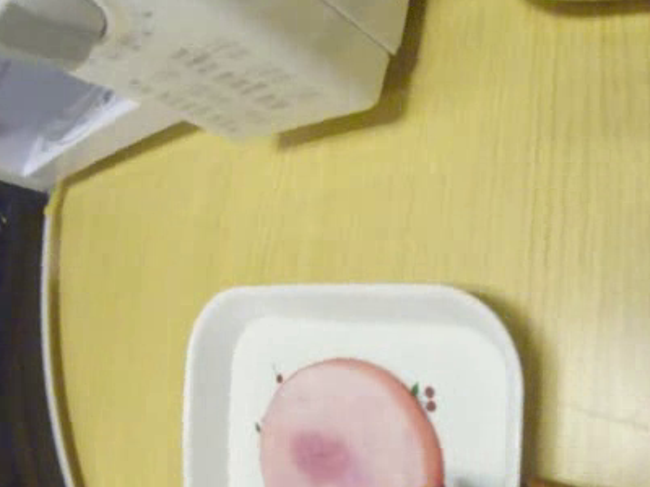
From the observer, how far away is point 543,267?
0.140 m

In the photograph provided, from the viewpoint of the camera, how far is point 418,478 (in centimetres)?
14.0

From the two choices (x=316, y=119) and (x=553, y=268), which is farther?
(x=316, y=119)

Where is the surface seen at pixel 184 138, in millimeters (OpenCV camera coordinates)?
(-89, -73, 308)

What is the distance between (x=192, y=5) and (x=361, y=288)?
10.9 cm

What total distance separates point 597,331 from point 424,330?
54 millimetres

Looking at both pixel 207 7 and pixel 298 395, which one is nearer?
pixel 207 7

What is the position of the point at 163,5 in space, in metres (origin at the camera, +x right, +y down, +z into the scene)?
(-0.049, -0.074, 0.124)

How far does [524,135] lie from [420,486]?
0.426 feet

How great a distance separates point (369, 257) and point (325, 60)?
0.079 metres

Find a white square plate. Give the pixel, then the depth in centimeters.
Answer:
[257,346], 20.9 centimeters

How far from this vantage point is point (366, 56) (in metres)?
0.175

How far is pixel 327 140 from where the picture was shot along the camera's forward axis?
219 millimetres

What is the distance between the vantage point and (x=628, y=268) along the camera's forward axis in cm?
12.3

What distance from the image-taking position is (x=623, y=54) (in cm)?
13.9

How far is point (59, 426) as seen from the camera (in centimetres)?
36.4

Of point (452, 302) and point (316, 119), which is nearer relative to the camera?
point (452, 302)

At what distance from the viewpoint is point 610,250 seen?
12.8 centimetres
